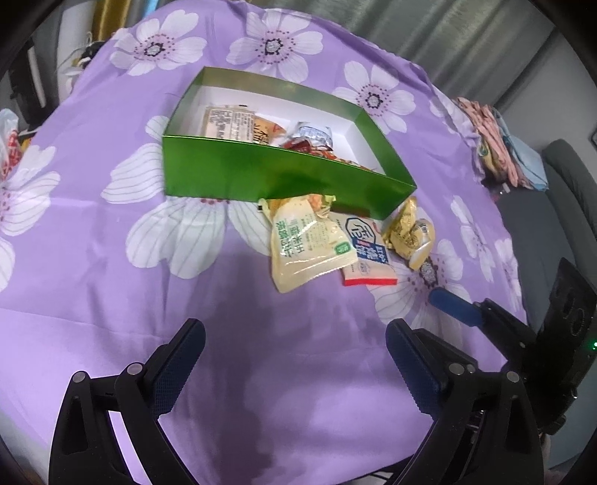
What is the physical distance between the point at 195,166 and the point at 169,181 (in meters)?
0.031

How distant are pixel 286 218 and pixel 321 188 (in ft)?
0.179

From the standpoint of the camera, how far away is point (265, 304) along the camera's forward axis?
175mm

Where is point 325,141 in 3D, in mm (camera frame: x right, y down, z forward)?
(36, -142, 260)

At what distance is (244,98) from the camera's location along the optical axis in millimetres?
281

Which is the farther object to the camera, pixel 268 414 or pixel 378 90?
pixel 378 90

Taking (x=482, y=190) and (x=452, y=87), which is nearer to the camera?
(x=482, y=190)

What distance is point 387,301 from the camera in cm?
22.2

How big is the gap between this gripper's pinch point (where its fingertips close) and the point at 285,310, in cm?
4.9

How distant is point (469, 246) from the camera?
1.278ft

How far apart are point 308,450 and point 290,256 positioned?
0.157 metres

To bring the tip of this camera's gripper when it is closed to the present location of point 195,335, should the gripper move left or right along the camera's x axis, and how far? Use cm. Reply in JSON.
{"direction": "left", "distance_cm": 4.6}

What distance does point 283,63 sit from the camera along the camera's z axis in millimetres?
404

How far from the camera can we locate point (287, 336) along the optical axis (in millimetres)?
168

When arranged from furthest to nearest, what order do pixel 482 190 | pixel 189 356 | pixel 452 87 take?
pixel 452 87 → pixel 482 190 → pixel 189 356

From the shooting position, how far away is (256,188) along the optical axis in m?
0.207

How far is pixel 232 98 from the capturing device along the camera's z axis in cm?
27.7

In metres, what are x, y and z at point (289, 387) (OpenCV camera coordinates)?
(-0.005, 0.095, 0.146)

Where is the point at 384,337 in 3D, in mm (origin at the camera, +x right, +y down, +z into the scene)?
(84, 78, 197)

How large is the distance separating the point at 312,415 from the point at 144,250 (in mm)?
182

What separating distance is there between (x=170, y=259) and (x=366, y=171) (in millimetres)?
191

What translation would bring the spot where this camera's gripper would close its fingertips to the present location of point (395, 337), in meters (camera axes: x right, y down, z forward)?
(0.046, 0.004, -0.035)

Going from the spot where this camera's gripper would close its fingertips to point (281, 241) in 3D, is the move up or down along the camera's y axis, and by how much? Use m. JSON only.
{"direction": "up", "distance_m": 0.046}

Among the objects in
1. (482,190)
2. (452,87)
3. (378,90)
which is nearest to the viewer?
(378,90)

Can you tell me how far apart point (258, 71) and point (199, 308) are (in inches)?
21.15

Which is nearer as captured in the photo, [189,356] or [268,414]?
[189,356]

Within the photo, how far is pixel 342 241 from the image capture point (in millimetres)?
197
